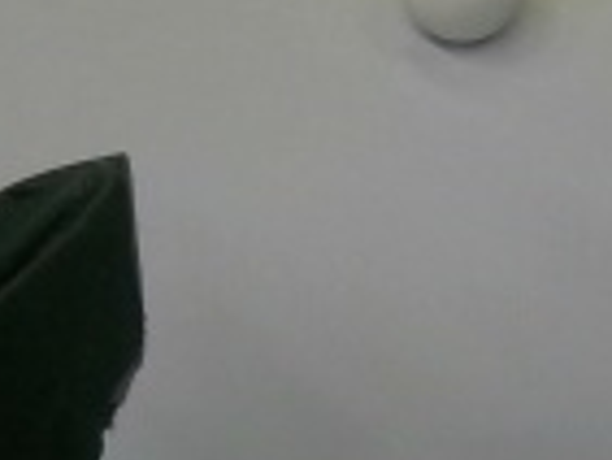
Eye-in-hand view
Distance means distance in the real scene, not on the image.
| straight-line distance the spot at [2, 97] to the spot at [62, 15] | 3.0 cm |
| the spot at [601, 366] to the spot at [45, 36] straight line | 14.9 cm |
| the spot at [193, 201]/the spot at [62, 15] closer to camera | the spot at [193, 201] |
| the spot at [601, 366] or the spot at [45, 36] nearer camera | the spot at [601, 366] |
